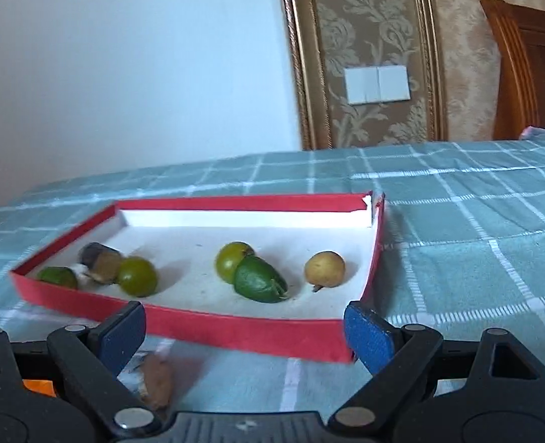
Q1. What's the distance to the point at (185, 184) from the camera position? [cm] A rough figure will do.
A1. 58 centimetres

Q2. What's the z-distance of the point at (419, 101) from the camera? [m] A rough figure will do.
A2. 0.89 metres

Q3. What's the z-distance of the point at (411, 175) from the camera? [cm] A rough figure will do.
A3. 50 centimetres

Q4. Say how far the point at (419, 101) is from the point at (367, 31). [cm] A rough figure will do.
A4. 22 centimetres

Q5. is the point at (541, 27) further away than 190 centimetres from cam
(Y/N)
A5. N

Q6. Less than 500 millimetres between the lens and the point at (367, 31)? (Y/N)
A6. N

